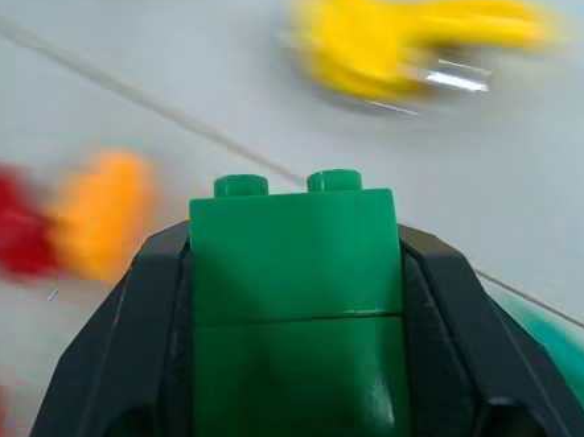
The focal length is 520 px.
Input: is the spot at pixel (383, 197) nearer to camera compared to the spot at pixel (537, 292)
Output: yes
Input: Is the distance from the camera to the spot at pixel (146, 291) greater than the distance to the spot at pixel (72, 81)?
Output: no
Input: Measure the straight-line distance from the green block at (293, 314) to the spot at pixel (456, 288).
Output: 0.9 in
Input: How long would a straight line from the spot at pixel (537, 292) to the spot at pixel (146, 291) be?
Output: 9.5 in
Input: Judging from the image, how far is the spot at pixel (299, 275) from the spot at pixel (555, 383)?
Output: 1.4 in
